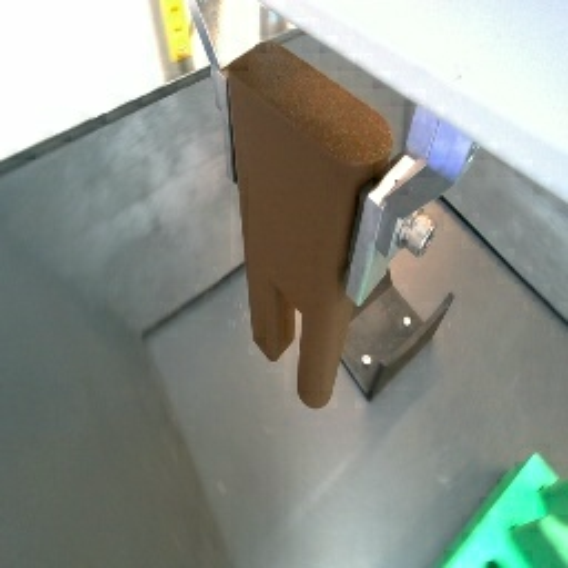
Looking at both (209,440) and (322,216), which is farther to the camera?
(209,440)

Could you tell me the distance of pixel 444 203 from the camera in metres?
0.58

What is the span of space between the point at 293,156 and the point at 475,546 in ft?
1.11

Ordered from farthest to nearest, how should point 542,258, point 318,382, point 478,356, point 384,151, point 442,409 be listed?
point 542,258, point 478,356, point 442,409, point 318,382, point 384,151

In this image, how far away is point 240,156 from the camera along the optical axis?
5.73 inches

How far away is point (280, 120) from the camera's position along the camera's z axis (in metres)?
0.12

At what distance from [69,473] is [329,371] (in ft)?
0.78

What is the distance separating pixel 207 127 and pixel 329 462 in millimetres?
366

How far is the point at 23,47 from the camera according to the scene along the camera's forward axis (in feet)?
1.49

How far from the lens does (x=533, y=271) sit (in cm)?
50.0

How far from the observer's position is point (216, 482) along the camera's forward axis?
38.7 centimetres

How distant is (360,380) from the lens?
17.12 inches

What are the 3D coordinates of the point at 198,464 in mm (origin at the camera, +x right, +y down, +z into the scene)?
(-90, 153, 396)

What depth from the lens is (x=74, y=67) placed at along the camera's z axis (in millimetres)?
490

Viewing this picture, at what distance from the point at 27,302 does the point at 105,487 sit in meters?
0.17

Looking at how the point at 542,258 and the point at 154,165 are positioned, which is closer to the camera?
the point at 154,165

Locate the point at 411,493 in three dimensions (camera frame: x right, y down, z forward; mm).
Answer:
(148, 172, 382)

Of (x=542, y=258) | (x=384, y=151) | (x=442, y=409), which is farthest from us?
(x=542, y=258)

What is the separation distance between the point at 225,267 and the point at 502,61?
0.46 meters

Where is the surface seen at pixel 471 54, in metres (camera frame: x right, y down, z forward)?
(0.037, -0.033, 0.066)

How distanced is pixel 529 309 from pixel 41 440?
59.7 cm

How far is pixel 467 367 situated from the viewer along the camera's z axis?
0.45m

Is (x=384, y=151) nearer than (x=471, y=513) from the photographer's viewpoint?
Yes
